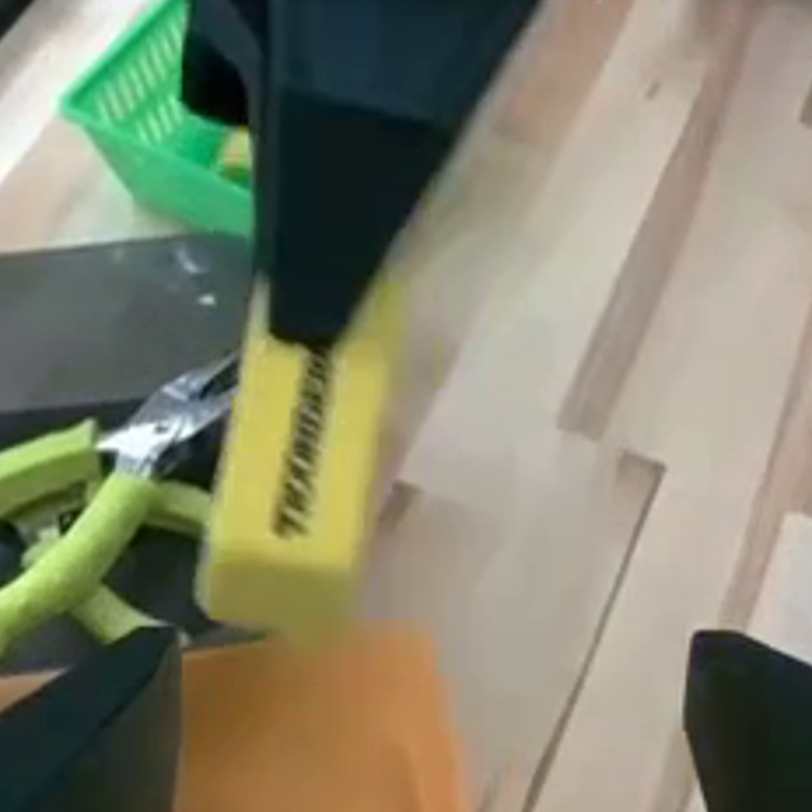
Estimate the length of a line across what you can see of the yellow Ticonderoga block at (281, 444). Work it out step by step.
True span ≈ 2.2 cm
Endpoints: (228, 435), (376, 461)
Apparent span = √((376 − 228)² + (461 − 435)²) = 150 px
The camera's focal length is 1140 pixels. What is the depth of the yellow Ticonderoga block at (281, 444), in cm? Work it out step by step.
Depth = focal length × true span / apparent span = 1140 × 2.2 / 150 = 16.7 cm
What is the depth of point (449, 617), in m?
0.377
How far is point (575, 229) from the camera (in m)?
0.450
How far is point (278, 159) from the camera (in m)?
0.160
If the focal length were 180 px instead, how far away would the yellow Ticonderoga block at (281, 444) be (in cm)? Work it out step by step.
Depth = focal length × true span / apparent span = 180 × 2.2 / 150 = 2.6 cm
